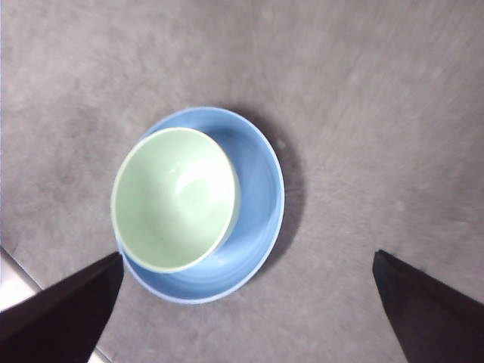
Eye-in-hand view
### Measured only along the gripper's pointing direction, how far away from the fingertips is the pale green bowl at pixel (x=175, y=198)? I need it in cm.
23.5 centimeters more.

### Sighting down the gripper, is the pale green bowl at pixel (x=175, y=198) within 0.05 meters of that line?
no

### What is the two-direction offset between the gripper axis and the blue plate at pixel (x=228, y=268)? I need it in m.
The sideways and vertical offset from the gripper's axis to the blue plate at pixel (x=228, y=268) is 0.020 meters left and 0.131 meters down.

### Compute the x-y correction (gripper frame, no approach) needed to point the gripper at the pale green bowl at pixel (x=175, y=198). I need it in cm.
Move the gripper 7.9 centimeters left and 8.1 centimeters down.

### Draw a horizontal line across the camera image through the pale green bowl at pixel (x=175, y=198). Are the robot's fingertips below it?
Yes.

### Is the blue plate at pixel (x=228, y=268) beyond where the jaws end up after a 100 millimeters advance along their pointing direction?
yes

